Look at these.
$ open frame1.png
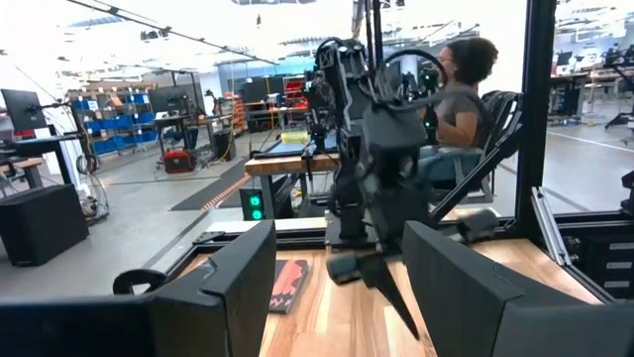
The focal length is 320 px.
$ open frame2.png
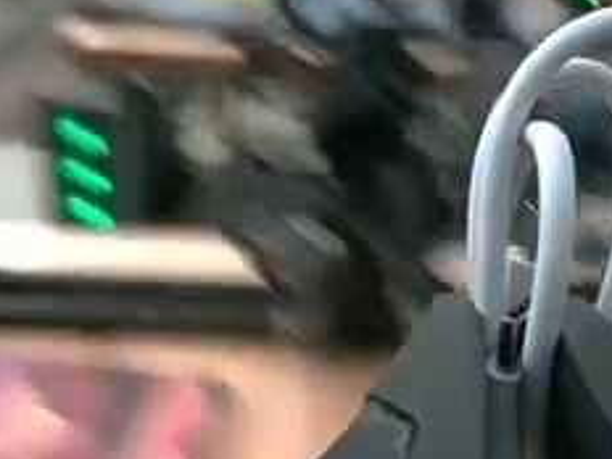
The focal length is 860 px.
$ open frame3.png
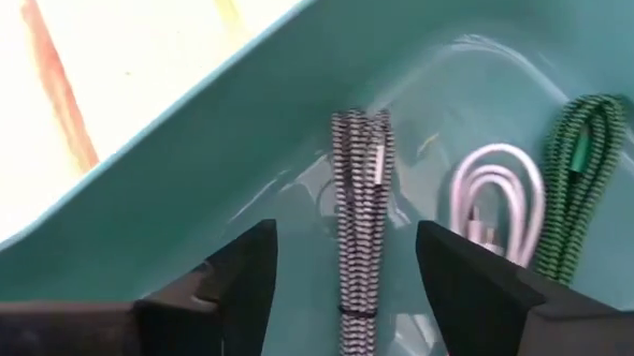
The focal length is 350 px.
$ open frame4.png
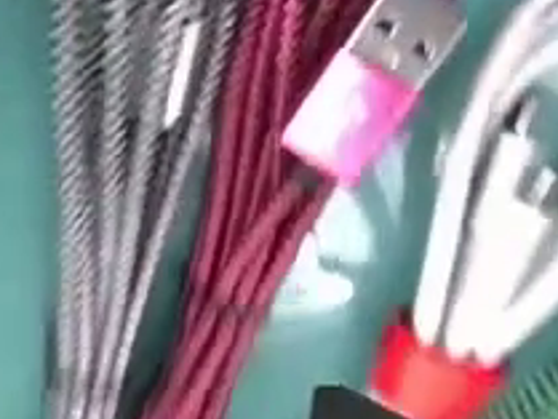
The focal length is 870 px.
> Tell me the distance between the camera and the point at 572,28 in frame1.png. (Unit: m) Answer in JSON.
{"result_m": 4.40}
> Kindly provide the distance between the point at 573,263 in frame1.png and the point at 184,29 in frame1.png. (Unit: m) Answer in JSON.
{"result_m": 5.69}
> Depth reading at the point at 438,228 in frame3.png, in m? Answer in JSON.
{"result_m": 0.10}
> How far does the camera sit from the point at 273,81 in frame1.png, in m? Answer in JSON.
{"result_m": 5.28}
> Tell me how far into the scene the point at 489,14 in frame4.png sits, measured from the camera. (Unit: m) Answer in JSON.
{"result_m": 0.15}
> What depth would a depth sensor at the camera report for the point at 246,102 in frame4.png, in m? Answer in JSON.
{"result_m": 0.14}
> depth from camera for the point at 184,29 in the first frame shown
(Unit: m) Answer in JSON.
{"result_m": 5.00}
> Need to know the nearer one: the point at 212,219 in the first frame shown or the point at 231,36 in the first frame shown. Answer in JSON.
{"result": "point at 212,219 in the first frame shown"}
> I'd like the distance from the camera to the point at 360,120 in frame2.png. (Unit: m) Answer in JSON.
{"result_m": 0.50}
